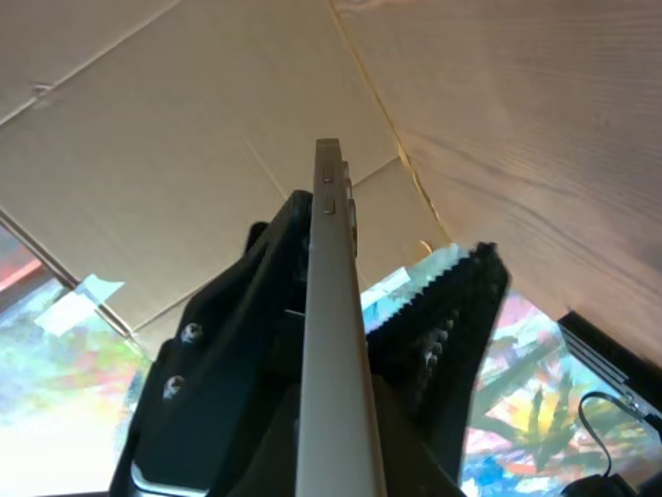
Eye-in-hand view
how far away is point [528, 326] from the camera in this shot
about 42.0 in
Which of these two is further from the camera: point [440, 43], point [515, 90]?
point [440, 43]
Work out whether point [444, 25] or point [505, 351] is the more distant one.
point [505, 351]
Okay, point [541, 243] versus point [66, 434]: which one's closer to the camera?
point [541, 243]
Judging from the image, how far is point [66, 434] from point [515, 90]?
about 38.0 in
